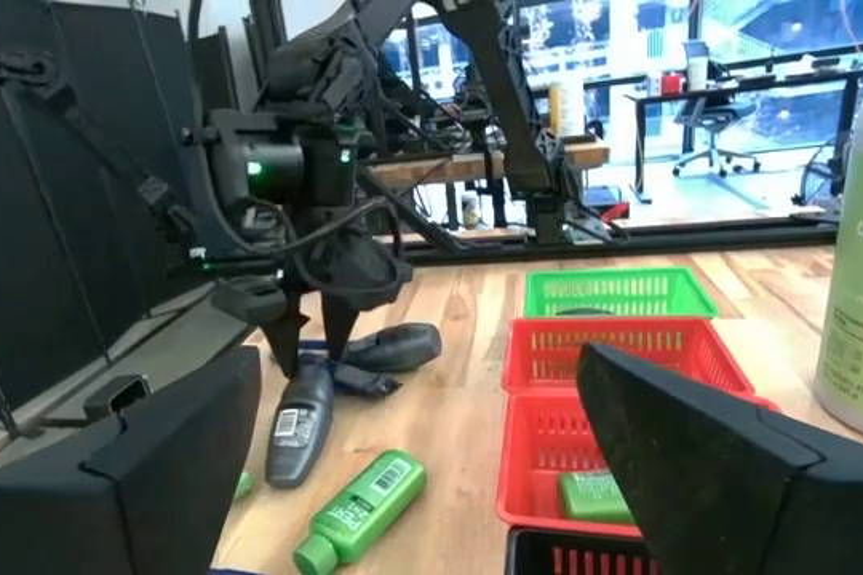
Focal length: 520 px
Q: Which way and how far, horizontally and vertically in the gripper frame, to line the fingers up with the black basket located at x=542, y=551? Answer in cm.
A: 6.5 centimetres right; 14.7 centimetres down.
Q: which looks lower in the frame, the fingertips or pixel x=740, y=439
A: Pixel x=740, y=439.
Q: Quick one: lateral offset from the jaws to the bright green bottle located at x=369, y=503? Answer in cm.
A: 1.8 centimetres left.
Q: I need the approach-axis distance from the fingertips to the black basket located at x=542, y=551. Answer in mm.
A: 88 millimetres.
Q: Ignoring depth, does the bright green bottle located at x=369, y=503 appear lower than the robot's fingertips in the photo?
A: Yes.
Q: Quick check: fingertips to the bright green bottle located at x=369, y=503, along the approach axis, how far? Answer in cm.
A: 15.5 centimetres.
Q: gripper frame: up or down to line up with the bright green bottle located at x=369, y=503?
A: Down.
